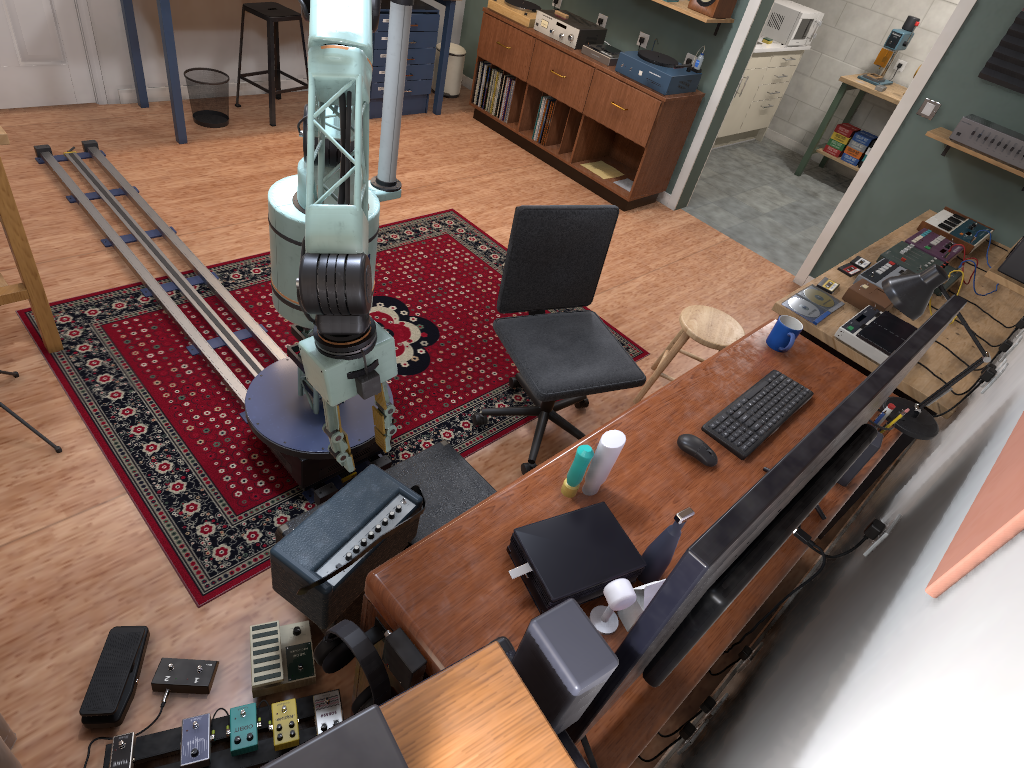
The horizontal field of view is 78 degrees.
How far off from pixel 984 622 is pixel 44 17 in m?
4.851

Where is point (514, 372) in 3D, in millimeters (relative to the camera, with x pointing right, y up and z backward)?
(12, 53, -2914)

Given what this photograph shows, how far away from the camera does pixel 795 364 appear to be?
2.005 metres

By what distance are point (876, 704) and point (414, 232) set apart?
342.3cm

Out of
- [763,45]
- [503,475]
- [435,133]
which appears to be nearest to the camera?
[503,475]

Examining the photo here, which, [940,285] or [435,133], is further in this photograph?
[435,133]

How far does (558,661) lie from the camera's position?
0.647m

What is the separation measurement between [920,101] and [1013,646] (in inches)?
154.49

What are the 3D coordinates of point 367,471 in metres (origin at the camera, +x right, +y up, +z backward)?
(-0.402, -0.243, -1.761)

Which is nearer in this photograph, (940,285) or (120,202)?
(940,285)

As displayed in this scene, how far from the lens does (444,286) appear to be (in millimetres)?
3306

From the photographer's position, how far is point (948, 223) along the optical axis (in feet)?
10.490

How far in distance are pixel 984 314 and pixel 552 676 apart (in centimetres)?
278.3

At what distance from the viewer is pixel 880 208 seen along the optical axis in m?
3.711

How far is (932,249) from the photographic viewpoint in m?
2.912

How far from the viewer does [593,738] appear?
1041 millimetres

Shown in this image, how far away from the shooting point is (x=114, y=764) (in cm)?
147.1

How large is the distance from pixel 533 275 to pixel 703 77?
2711 millimetres

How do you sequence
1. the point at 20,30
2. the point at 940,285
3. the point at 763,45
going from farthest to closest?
1. the point at 763,45
2. the point at 20,30
3. the point at 940,285

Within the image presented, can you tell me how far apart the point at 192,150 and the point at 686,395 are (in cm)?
346.9

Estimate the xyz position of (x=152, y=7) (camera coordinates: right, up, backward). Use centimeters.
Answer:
(-219.6, 230.0, -387.0)

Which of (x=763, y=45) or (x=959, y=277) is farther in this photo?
(x=763, y=45)

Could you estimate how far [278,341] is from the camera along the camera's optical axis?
273.3 centimetres
